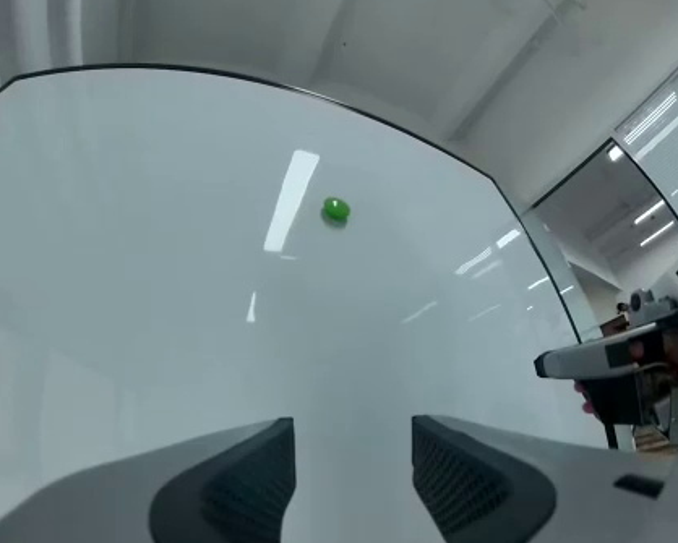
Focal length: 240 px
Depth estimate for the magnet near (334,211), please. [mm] 256 mm
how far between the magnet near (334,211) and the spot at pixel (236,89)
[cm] 30.5 cm
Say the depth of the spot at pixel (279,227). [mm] 224 mm
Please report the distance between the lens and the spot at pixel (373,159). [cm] 37.6 cm
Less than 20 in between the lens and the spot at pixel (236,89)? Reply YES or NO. YES
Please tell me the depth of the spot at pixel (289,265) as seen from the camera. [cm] 20.5 cm
